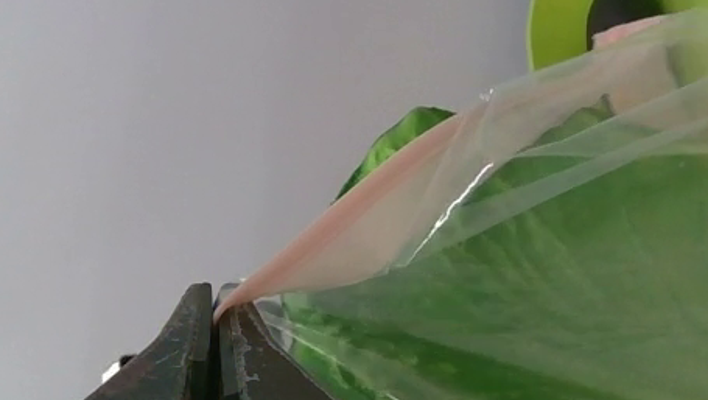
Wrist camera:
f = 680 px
For this photo, is point (307, 2) or point (520, 242) closer to the camera?
Answer: point (520, 242)
In the actual world, point (301, 35) is how far from point (338, 53) in cm? Just the number.
Answer: 5.0
Let me know the depth of point (241, 61). Answer in cm. Just the number.
Answer: 79.1
Find the depth of point (338, 53). Answer in cm. Just the number.
Answer: 81.3
Camera-to-point (301, 35) range in cm? Just the number.
Answer: 80.8
